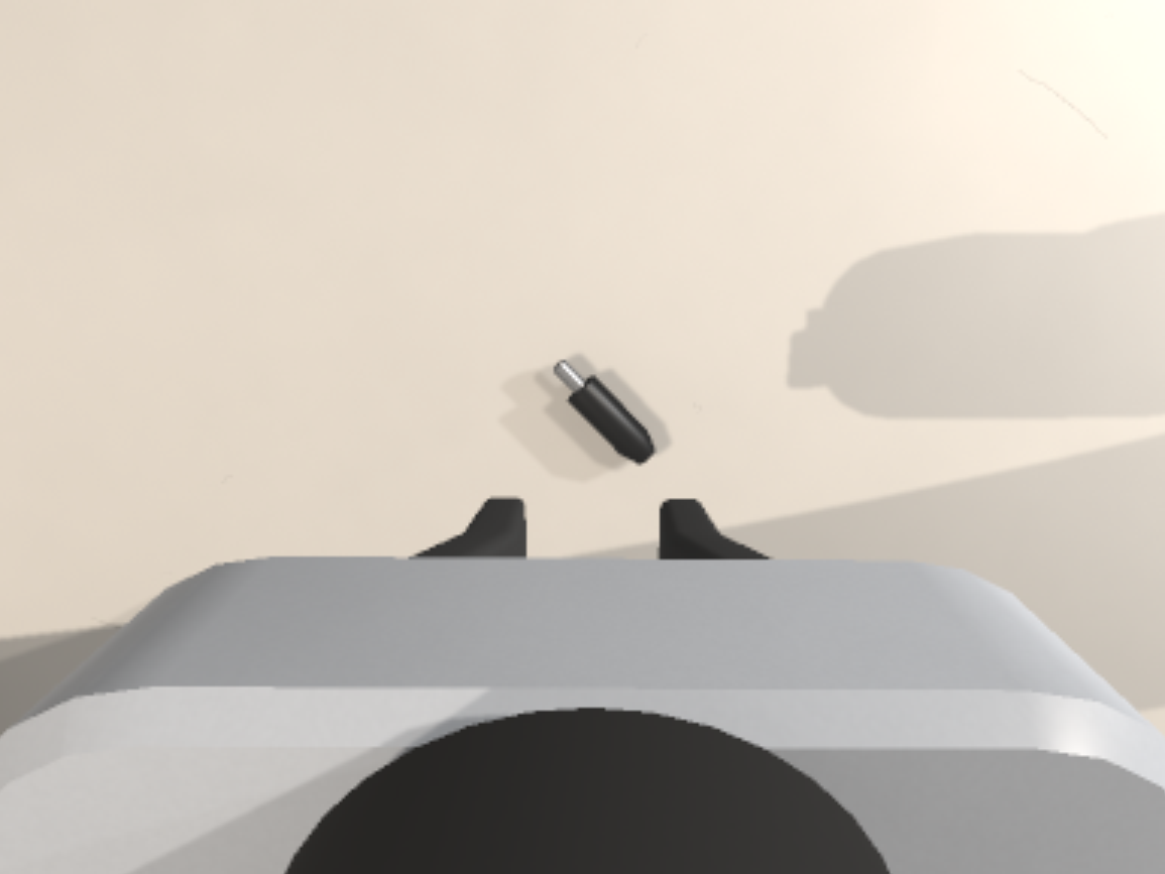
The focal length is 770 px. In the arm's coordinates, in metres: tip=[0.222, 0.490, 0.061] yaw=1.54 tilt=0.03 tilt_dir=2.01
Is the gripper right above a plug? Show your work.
Plug: pixel (606, 415)
Going straight down, the gripper lands at: (584, 413)
Offset right in the image ≈ 0.007 m
Offset up in the image ≈ -0.001 m
Image right, in the arm's axes = (cos(yaw), sin(yaw)) = (cos(1.54), sin(1.54)) = (0.031, 1.000)
Image up, in the arm's axes = (-sin(yaw), cos(yaw)) = (-1.000, 0.031)
Move = offset right × image right + offset up × image up = 0.007 × (0.031, 1.000) + (-0.001) × (-1.000, 0.031) = (0.001, 0.007) m
New position = tip + move = (0.222, 0.490) + (0.001, 0.007) = (0.223, 0.497) m
Length of the move = √(0.001² + 0.007²) = 0.007 m
Lined up (within 0.02 m)? 0.007 < 0.02, so yes
